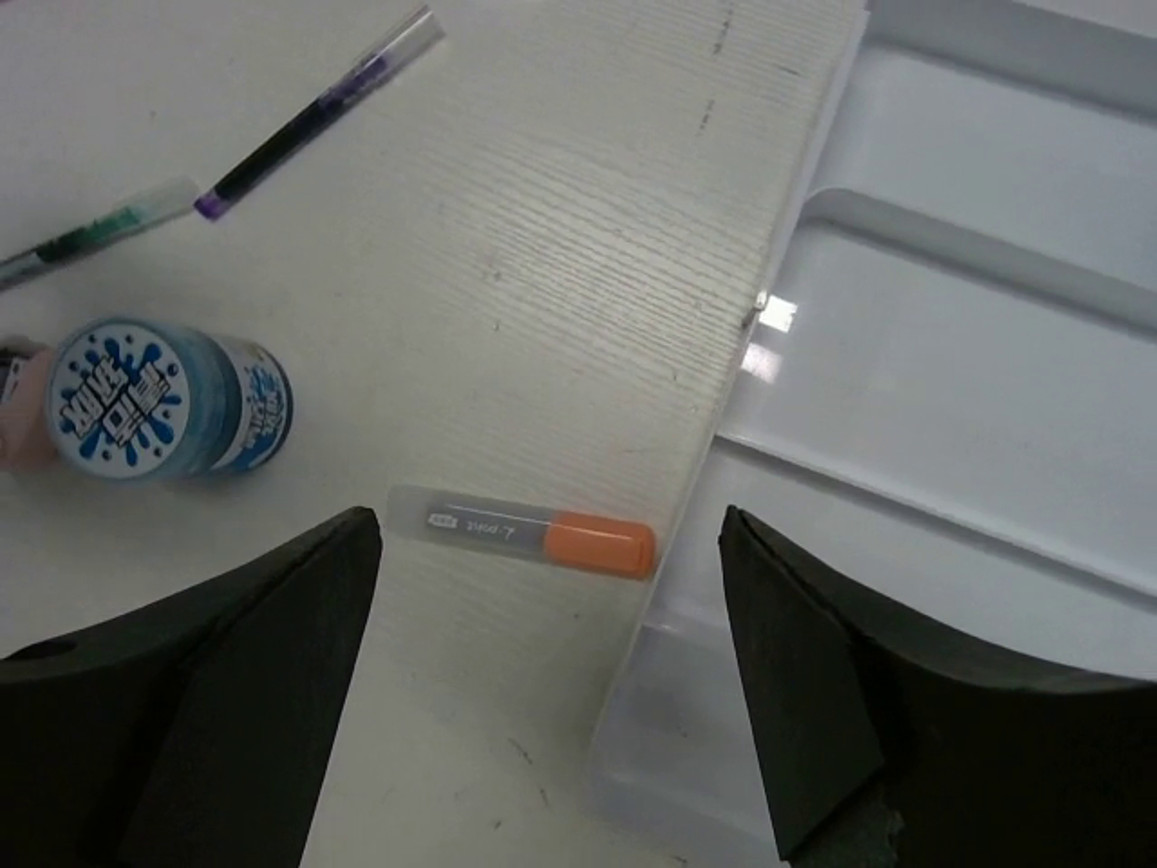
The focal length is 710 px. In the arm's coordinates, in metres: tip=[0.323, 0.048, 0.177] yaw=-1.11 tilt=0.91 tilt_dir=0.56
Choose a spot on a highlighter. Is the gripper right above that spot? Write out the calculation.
Highlighter: at (575, 541)
Where the gripper would land: (608, 488)
Error right in the image ~ -0.012 m
Error up in the image ~ -0.022 m
Image right, in the arm's axes = (cos(yaw), sin(yaw)) = (cos(-1.11), sin(-1.11)) = (0.445, -0.896)
Image up, in the arm's axes = (-sin(yaw), cos(yaw)) = (0.896, 0.445)
Move = error right * image right + error up * image up = -0.012 * (0.445, -0.896) + (-0.022) * (0.896, 0.445) = (-0.025, 0.001) m
Goal = tip + move = (0.323, 0.048) + (-0.025, 0.001) = (0.298, 0.049) m
Length of the move = sqrt((-0.025)**2 + 0.001**2) = 0.025 m
Lined up (within 0.02 m)? 0.025 >= 0.02, so no
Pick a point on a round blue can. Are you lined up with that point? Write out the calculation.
Round blue can: at (150, 398)
Where the gripper would land: (608, 488)
Error right in the image ~ -0.167 m
Error up in the image ~ 0.034 m
Image right, in the arm's axes = (cos(yaw), sin(yaw)) = (cos(-1.11), sin(-1.11)) = (0.445, -0.896)
Image up, in the arm's axes = (-sin(yaw), cos(yaw)) = (0.896, 0.445)
Move = error right * image right + error up * image up = -0.167 * (0.445, -0.896) + 0.034 * (0.896, 0.445) = (-0.044, 0.165) m
Goal = tip + move = (0.323, 0.048) + (-0.044, 0.165) = (0.279, 0.213) m
Length of the move = sqrt((-0.044)**2 + 0.165**2) = 0.171 m
Lined up (within 0.02 m)? 0.171 >= 0.02, so no
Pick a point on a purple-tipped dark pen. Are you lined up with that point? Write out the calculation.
Purple-tipped dark pen: at (411, 37)
Where the gripper would land: (608, 488)
Error right in the image ~ -0.091 m
Error up in the image ~ 0.204 m
Image right, in the arm's axes = (cos(yaw), sin(yaw)) = (cos(-1.11), sin(-1.11)) = (0.445, -0.896)
Image up, in the arm's axes = (-sin(yaw), cos(yaw)) = (0.896, 0.445)
Move = error right * image right + error up * image up = -0.091 * (0.445, -0.896) + 0.204 * (0.896, 0.445) = (0.142, 0.172) m
Goal = tip + move = (0.323, 0.048) + (0.142, 0.172) = (0.465, 0.220) m
Length of the move = sqrt(0.142**2 + 0.172**2) = 0.223 m
Lined up (within 0.02 m)? 0.223 >= 0.02, so no
